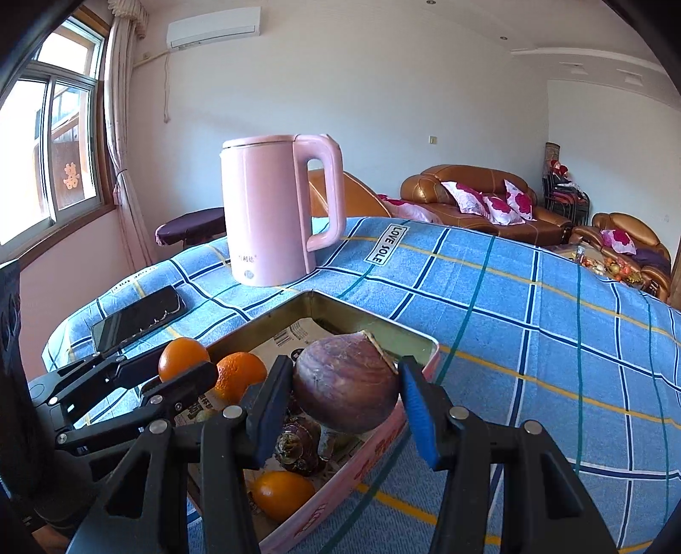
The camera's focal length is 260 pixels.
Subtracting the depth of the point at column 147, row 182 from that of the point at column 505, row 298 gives -129.4 cm.
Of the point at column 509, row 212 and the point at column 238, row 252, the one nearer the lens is the point at column 238, row 252.
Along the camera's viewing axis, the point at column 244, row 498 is 4.6 cm out.
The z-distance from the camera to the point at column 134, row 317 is 28.0 cm.
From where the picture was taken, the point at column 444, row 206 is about 205.1 cm away.
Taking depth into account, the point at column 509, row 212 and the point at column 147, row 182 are 324.1 cm apart.
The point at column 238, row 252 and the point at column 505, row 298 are 37.4 cm apart.
